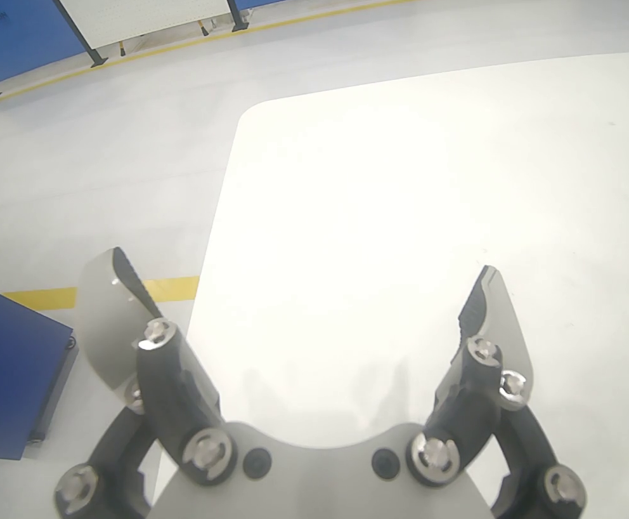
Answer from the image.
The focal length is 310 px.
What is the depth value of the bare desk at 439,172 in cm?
It's roughly 36.3 cm from the lens.
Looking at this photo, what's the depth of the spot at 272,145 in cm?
45.8 cm, roughly.
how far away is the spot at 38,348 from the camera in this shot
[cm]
Roughly 99.6 cm from the viewpoint.
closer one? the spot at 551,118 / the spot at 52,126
The spot at 551,118, by the look of it.
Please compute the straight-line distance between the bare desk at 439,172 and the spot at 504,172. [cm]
7.4 cm
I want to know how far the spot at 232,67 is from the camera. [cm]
It's 223.5 cm away.
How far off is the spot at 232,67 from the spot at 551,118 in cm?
Somewhere around 242.7 cm.
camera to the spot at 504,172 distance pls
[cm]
I'd say 34.5 cm.
